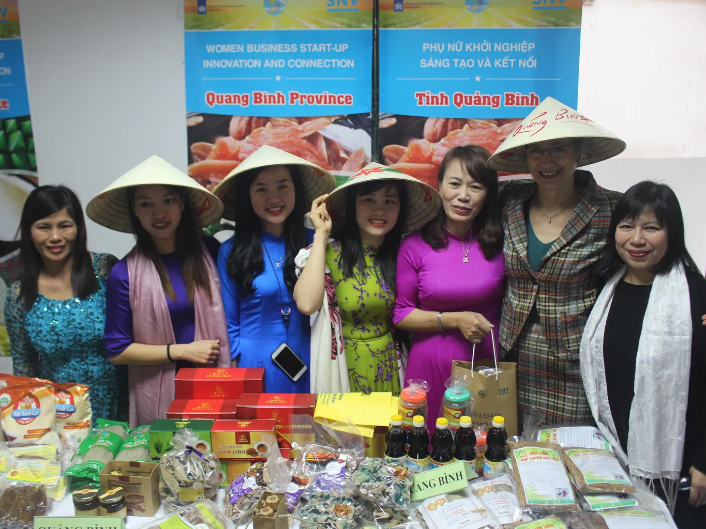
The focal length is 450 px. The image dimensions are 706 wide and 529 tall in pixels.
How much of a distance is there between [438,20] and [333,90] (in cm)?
69

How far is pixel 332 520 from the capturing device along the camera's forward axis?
1.20 m

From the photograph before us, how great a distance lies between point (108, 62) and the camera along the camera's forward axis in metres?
2.73

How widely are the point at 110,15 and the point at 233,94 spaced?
844 mm

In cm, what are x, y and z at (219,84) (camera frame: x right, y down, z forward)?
(-77, -104, 266)

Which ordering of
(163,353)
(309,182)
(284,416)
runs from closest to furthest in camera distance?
(284,416), (163,353), (309,182)

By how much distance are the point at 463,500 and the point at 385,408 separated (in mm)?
376

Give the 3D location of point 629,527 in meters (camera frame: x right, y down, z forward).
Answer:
(0.73, 0.69, 1.17)

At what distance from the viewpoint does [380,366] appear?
2.06 meters

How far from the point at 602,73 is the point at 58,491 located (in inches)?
120

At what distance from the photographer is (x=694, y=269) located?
158 centimetres

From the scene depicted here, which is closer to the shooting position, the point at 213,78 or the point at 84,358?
the point at 84,358

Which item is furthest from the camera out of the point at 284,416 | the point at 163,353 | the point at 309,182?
the point at 309,182

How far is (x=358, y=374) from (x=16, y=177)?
2553mm

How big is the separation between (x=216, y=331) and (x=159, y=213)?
0.56 metres

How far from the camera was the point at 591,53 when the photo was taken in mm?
2431

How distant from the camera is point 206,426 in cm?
144

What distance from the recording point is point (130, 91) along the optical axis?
274cm

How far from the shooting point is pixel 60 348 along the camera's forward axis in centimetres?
204

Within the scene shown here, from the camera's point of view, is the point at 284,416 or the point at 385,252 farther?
the point at 385,252

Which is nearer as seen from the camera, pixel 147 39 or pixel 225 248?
pixel 225 248

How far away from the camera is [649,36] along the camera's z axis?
2.43 meters

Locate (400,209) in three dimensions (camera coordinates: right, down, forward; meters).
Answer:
(0.23, -0.26, 2.13)
